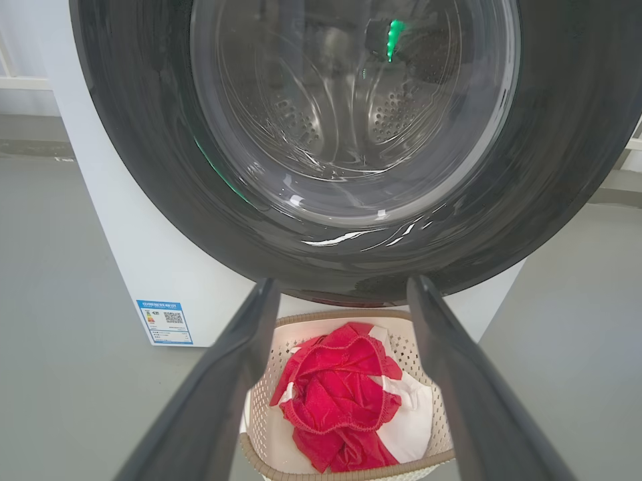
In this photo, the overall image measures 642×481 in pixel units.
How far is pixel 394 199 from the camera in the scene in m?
0.41

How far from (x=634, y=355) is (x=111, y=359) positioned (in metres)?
1.02

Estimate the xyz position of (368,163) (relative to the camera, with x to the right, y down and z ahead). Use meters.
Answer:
(0.060, -0.098, 0.408)

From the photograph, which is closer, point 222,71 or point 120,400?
point 222,71

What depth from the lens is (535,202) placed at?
32.7 centimetres

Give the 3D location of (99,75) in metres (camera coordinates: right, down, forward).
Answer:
(-0.202, -0.151, 0.299)

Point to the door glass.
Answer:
(350, 107)

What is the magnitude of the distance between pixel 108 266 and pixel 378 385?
2.199 ft

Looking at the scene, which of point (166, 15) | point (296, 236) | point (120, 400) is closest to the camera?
point (166, 15)

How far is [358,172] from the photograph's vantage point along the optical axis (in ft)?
1.36

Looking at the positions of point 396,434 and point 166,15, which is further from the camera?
point 396,434

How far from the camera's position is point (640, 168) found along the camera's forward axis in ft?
3.98

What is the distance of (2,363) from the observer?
58.0 centimetres

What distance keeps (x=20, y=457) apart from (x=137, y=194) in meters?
0.42

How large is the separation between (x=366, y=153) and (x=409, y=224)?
0.10 meters

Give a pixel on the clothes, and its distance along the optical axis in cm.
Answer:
[336,401], 43.1 cm

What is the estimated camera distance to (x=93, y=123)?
36.1cm

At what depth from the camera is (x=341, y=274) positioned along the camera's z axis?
423 millimetres

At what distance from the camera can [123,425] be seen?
50.8 centimetres
